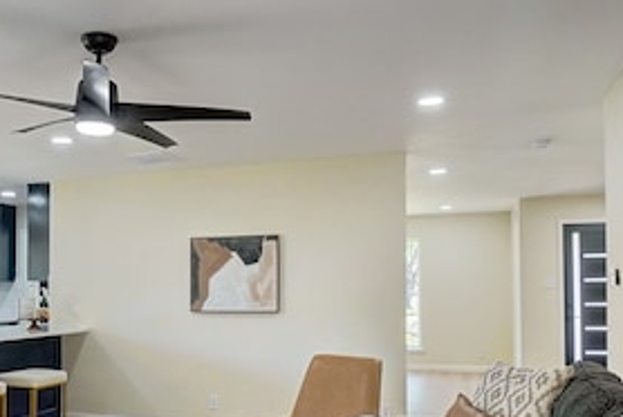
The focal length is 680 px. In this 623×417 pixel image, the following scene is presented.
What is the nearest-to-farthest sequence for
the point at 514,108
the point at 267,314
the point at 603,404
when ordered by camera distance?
the point at 603,404, the point at 514,108, the point at 267,314

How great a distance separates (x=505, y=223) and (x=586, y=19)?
7.52 metres

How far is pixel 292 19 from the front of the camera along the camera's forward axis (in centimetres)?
297

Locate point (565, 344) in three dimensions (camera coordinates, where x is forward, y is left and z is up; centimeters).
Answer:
(841, -296, -164)

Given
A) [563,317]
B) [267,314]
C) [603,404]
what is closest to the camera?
[603,404]

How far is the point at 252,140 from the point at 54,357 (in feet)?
9.66

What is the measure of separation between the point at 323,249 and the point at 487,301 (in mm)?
5161

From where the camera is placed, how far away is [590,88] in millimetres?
4153

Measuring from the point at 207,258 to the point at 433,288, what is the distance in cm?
532

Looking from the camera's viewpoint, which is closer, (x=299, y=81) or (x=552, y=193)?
(x=299, y=81)

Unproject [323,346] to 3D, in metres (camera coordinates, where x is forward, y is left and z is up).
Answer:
(5.78, -0.08, -1.19)

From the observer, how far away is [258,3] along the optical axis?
280cm

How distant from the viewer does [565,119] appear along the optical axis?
16.1ft

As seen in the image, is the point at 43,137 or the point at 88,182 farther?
the point at 88,182

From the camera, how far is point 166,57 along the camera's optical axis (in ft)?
11.0

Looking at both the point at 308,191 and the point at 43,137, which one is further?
the point at 308,191

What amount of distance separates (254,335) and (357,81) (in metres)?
2.87

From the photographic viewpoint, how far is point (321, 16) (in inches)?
117

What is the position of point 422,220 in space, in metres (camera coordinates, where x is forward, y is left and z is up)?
(10.71, -1.62, -0.23)

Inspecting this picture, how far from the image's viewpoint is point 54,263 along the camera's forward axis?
6.58 m

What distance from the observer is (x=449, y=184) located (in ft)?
25.3

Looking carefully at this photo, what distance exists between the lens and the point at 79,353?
20.8 ft

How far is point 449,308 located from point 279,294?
5158 millimetres
